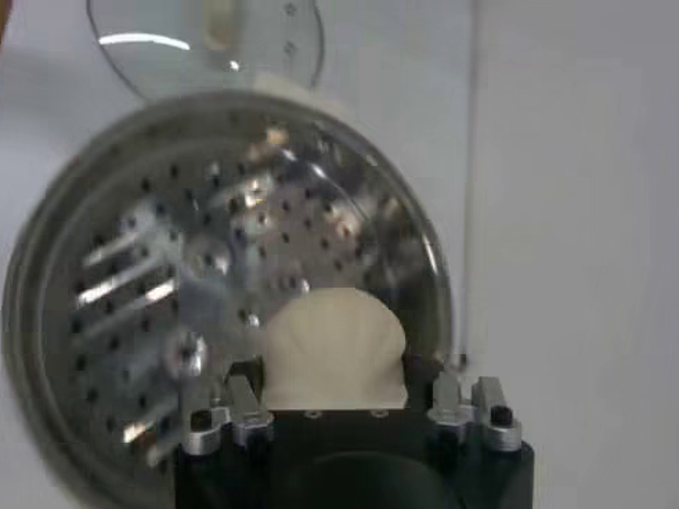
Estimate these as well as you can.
- The held baozi seen at (332, 346) — depth?
[A] 0.120 metres
[B] 0.220 metres
- [B] 0.220 metres
- The perforated tray seen at (133, 306) — depth?
[A] 0.323 metres
[B] 0.157 metres
- [A] 0.323 metres
- The surface at (60, 374) — depth?
[A] 0.289 metres
[B] 0.103 metres
[C] 0.173 metres
[D] 0.062 metres
- [A] 0.289 metres
- The surface at (72, 67) — depth?
[A] 0.237 metres
[B] 0.971 metres
[C] 0.479 metres
- [C] 0.479 metres
- The surface at (437, 219) — depth?
[A] 0.454 metres
[B] 0.231 metres
[C] 0.638 metres
[D] 0.324 metres
- [C] 0.638 metres
- The surface at (575, 187) — depth?
[A] 5.174 metres
[B] 2.409 metres
[C] 1.121 metres
[D] 0.522 metres
- [D] 0.522 metres
